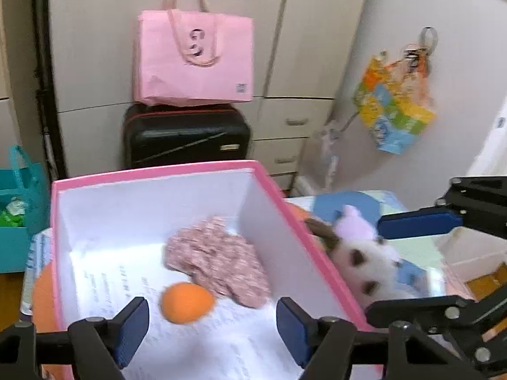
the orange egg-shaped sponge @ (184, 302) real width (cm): 4.9
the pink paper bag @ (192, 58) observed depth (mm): 804
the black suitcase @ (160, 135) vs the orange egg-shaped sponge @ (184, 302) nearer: orange egg-shaped sponge
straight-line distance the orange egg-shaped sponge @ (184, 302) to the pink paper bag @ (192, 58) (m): 0.727
